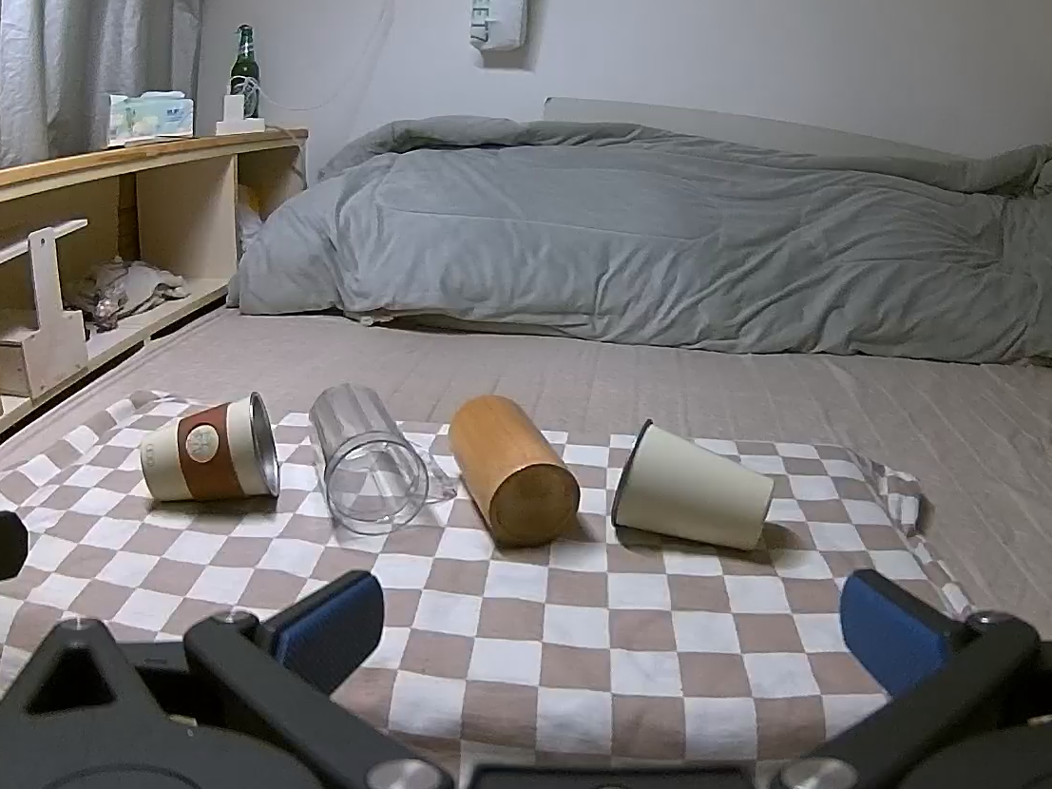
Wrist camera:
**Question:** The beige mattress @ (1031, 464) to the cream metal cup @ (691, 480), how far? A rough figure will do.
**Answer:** Straight line: 62 cm.

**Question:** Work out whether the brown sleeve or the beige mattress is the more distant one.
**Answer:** The beige mattress is farther.

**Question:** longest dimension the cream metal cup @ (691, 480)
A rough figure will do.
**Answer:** around 11 cm

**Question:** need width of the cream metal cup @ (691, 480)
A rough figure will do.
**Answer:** Best guess: 7 cm.

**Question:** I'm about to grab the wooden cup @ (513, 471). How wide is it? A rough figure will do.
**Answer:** Maybe 7 cm.

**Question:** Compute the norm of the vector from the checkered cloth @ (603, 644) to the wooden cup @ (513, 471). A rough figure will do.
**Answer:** My estimate is 13 cm.

